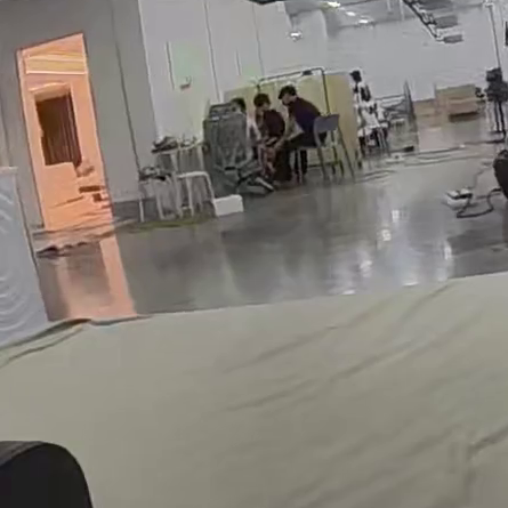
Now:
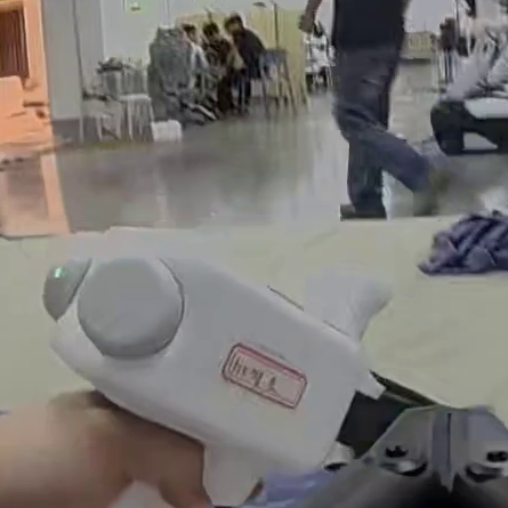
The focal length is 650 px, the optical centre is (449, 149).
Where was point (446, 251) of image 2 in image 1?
out of view
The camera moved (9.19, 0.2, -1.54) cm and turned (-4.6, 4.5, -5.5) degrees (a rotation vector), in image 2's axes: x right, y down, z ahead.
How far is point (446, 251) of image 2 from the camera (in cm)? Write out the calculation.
Same point in image 1: out of view, so can't triangulate
Depth ~ 99.5 cm
